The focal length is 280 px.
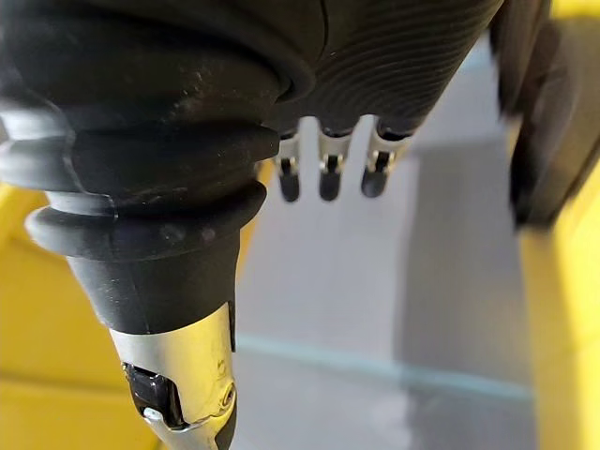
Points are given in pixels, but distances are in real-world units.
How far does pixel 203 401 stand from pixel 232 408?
0.063 feet

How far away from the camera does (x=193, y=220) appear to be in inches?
2.37

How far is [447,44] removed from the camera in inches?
2.78

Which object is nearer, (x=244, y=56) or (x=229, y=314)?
(x=244, y=56)

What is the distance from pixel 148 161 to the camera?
5.0 cm

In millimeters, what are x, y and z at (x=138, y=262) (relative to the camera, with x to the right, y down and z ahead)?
(-35, 6, 64)

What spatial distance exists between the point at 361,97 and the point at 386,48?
0.017 m

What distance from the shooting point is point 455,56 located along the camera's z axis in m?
0.076

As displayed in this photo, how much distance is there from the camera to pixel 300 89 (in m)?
0.066

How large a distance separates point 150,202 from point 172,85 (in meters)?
0.022

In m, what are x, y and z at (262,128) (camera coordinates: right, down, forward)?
(-0.008, -0.027, 0.071)

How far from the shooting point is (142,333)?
0.079 m

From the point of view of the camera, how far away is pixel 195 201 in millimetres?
61

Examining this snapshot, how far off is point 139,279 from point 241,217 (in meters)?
0.028

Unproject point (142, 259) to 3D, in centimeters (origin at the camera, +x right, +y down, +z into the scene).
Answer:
(-3.2, 0.5, 6.0)

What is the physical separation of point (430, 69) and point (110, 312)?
10.8cm

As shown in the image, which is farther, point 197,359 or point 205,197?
point 197,359

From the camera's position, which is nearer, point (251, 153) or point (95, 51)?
point (95, 51)

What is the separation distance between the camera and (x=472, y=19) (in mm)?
68

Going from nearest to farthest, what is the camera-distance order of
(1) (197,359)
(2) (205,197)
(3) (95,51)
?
1. (3) (95,51)
2. (2) (205,197)
3. (1) (197,359)

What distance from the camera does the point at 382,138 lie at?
0.446ft

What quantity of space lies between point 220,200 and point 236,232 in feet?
0.040

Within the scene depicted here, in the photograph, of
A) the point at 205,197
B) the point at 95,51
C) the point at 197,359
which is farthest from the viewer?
the point at 197,359
